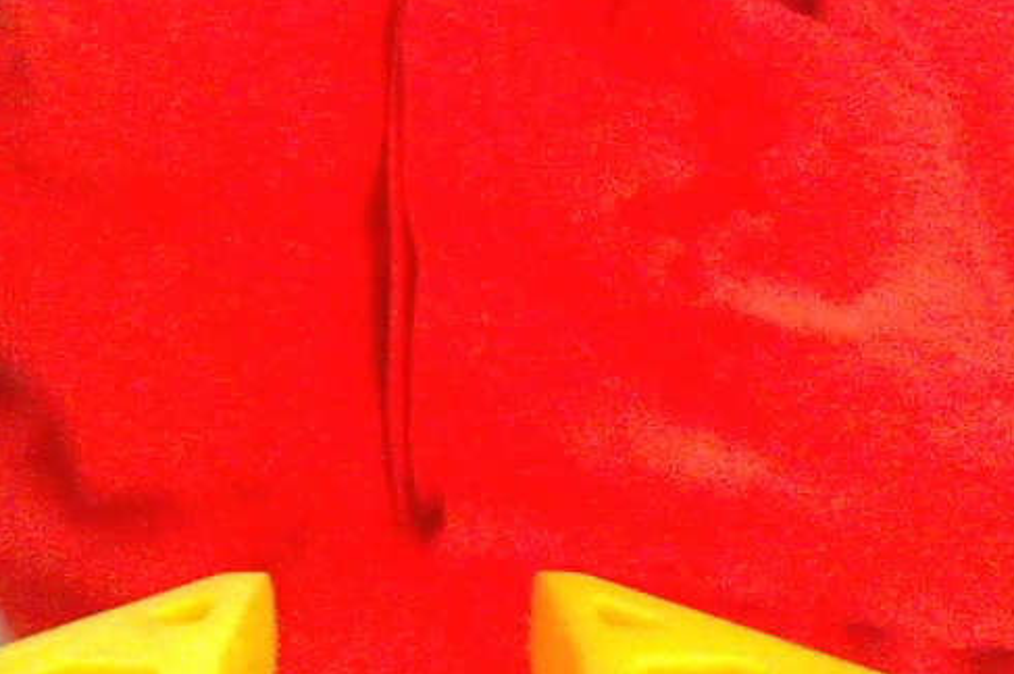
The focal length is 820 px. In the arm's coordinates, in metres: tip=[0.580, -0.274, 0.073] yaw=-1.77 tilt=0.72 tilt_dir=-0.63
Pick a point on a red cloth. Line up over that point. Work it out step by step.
Red cloth: at (411, 215)
Going straight down, the gripper lands at: (319, 578)
Offset right in the picture ≈ 0.014 m
Offset up in the picture ≈ 0.059 m
Picture right, in the arm's axes = (cos(yaw), sin(yaw)) = (cos(-1.77), sin(-1.77)) = (-0.198, -0.980)
Picture up, in the arm's axes = (-sin(yaw), cos(yaw)) = (0.980, -0.198)
Move = offset right · picture right + offset up · picture up = 0.014 · (-0.198, -0.980) + 0.059 · (0.980, -0.198) = (0.055, -0.025) m
Goal = tip + move = (0.580, -0.274) + (0.055, -0.025) = (0.635, -0.299) m
Distance to move = √(0.055² + (-0.025)²) = 0.060 m
Lined up already (within 0.02 m)? 0.060 ≥ 0.02, so no
